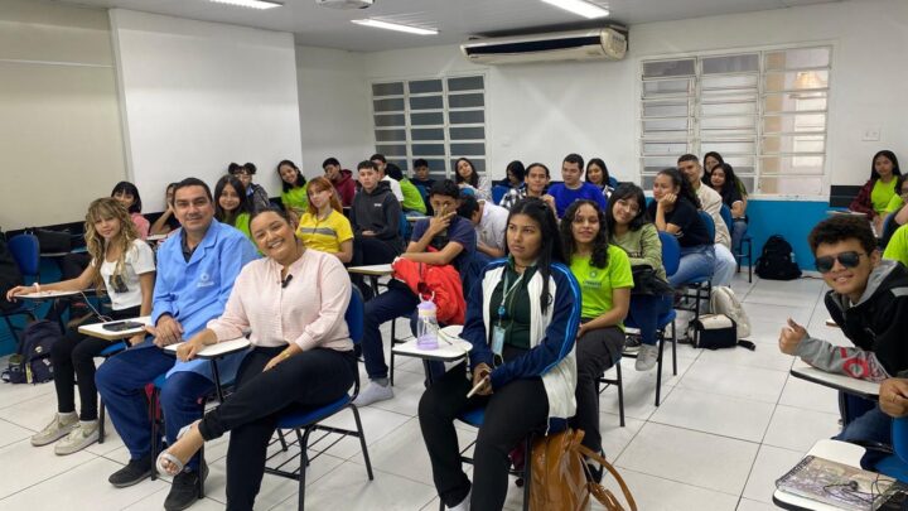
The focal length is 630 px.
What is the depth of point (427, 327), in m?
2.748
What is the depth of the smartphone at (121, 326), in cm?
303.9
